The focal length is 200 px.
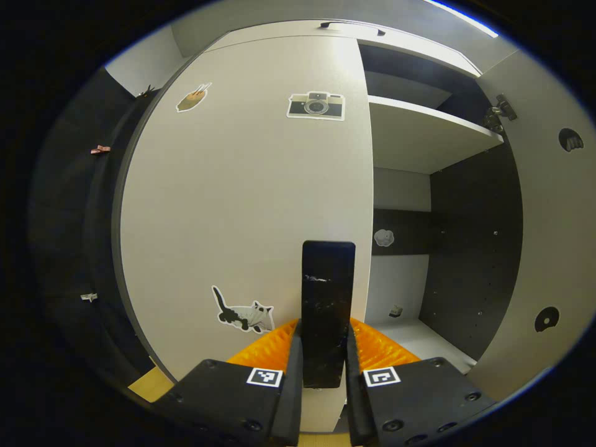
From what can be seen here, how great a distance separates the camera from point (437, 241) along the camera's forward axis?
15.07 inches

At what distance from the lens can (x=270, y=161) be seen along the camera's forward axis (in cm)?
15.1

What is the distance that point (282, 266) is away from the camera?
0.147m

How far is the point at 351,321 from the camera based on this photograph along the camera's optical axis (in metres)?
0.125

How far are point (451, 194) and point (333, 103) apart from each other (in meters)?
0.354

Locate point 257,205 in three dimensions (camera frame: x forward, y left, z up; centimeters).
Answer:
(15.0, 3.1, 1.6)

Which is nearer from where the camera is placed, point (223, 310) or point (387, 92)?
point (223, 310)

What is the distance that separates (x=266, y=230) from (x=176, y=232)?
0.087m

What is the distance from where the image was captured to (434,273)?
384 mm

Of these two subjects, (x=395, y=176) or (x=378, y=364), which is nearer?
(x=378, y=364)

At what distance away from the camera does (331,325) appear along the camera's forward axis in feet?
0.355

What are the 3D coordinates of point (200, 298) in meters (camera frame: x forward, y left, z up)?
(0.153, 0.090, -0.076)

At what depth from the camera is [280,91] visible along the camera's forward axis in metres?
0.153

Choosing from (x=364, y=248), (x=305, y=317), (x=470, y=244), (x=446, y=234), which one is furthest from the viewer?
(x=446, y=234)

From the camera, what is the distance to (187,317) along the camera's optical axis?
0.154m

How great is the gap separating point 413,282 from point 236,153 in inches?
19.49

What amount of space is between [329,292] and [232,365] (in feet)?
0.239

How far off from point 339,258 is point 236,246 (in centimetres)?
8.3

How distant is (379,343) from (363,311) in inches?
1.96

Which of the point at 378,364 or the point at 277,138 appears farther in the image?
the point at 277,138

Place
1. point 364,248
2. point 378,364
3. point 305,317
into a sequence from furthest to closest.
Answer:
point 364,248, point 305,317, point 378,364

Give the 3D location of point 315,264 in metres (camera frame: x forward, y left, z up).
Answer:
(0.112, -0.010, -0.027)

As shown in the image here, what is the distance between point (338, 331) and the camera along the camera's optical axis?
10.7cm
